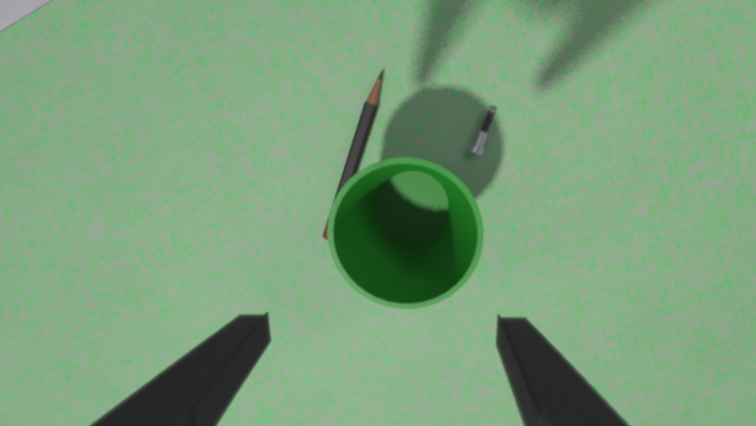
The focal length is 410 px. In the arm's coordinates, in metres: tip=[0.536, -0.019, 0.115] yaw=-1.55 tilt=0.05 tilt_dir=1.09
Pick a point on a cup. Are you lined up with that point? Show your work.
Cup: at (406, 233)
Where the gripper would land: (412, 209)
Error right in the picture ~ -0.005 m
Error up in the picture ~ -0.018 m
Picture right, in the arm's axes = (cos(yaw), sin(yaw)) = (cos(-1.55), sin(-1.55)) = (0.021, -1.000)
Picture up, in the arm's axes = (-sin(yaw), cos(yaw)) = (1.000, 0.021)
Move = error right * picture right + error up * picture up = -0.005 * (0.021, -1.000) + (-0.018) * (1.000, 0.021) = (-0.018, 0.005) m
New position = tip + move = (0.536, -0.019) + (-0.018, 0.005) = (0.518, -0.014) m
Length of the move = sqrt((-0.018)**2 + 0.005**2) = 0.019 m
Lined up (within 0.02 m)? 0.019 < 0.02, so yes
